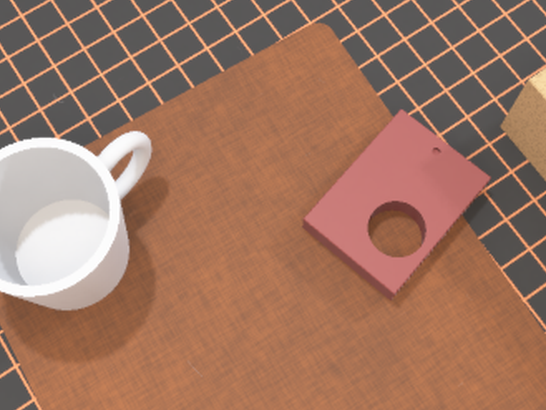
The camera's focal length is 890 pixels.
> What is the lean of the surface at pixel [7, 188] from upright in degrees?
6°.
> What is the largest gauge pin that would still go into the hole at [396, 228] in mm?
34 millimeters.
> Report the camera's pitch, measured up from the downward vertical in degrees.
17°.
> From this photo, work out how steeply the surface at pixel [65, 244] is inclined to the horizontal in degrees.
0°.
